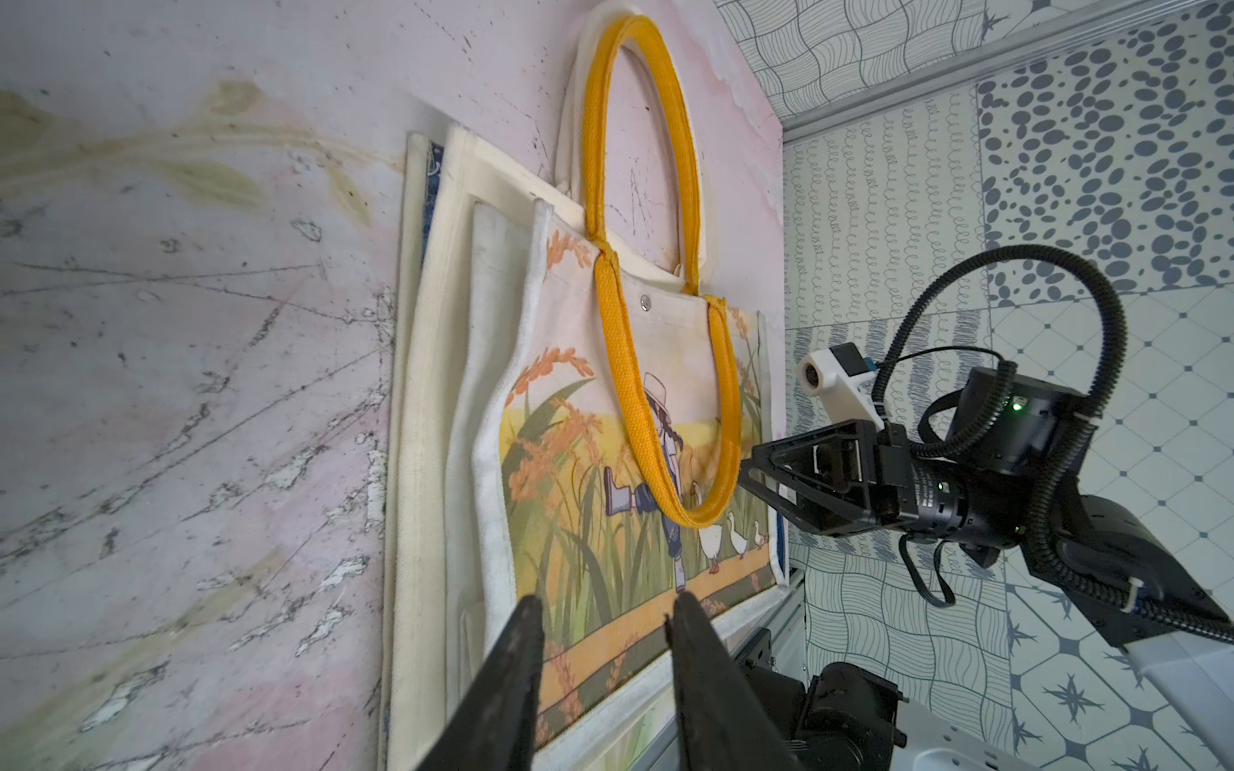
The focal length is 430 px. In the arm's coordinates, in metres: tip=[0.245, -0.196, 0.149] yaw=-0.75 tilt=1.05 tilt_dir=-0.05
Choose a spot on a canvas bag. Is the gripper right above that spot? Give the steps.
Canvas bag: pixel (587, 534)
Where the gripper would land: (340, 534)
Gap right in the picture ≈ 0.108 m
Gap up in the picture ≈ -0.014 m
Picture right, in the arm's axes = (cos(yaw), sin(yaw)) = (cos(-0.75), sin(-0.75)) = (0.732, -0.682)
Picture up, in the arm's axes = (-sin(yaw), cos(yaw)) = (0.682, 0.732)
Move = gap right × picture right + gap up × picture up = 0.108 × (0.732, -0.682) + (-0.014) × (0.682, 0.732) = (0.070, -0.084) m
Goal = tip + move = (0.245, -0.196) + (0.070, -0.084) = (0.315, -0.280) m
Distance to move = √(0.070² + (-0.084)²) = 0.109 m
Lined up (within 0.02 m)? 0.109 ≥ 0.02, so no
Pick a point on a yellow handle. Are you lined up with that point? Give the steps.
Yellow handle: pixel (592, 146)
Where the gripper would land: (340, 534)
Gap right in the picture ≈ 0.115 m
Gap up in the picture ≈ 0.203 m
Picture right, in the arm's axes = (cos(yaw), sin(yaw)) = (cos(-0.75), sin(-0.75)) = (0.732, -0.682)
Picture up, in the arm's axes = (-sin(yaw), cos(yaw)) = (0.682, 0.732)
Move = gap right × picture right + gap up × picture up = 0.115 × (0.732, -0.682) + 0.203 × (0.682, 0.732) = (0.223, 0.070) m
Goal = tip + move = (0.245, -0.196) + (0.223, 0.070) = (0.468, -0.126) m
Distance to move = √(0.223² + 0.070²) = 0.234 m
Lined up (within 0.02 m)? 0.234 ≥ 0.02, so no
